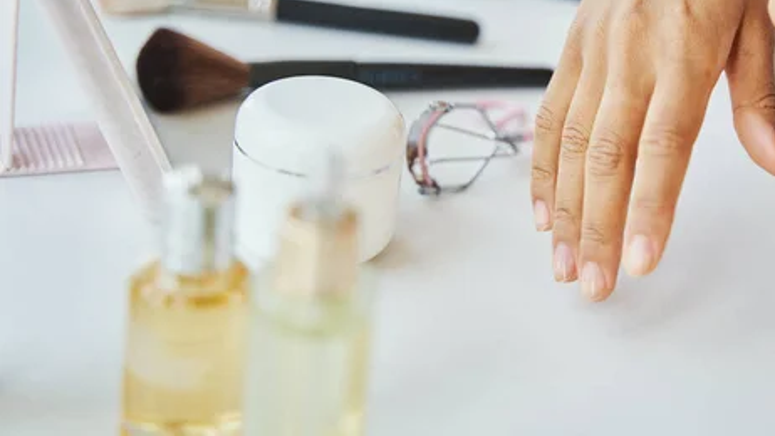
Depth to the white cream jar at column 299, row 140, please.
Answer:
Roughly 0.691m.
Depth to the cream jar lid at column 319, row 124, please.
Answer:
Roughly 0.698m.
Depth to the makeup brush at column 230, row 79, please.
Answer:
Roughly 0.803m.
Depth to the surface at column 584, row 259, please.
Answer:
Roughly 0.735m.
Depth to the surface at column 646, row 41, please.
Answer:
Roughly 0.783m.
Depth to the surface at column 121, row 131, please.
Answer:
Roughly 0.707m.
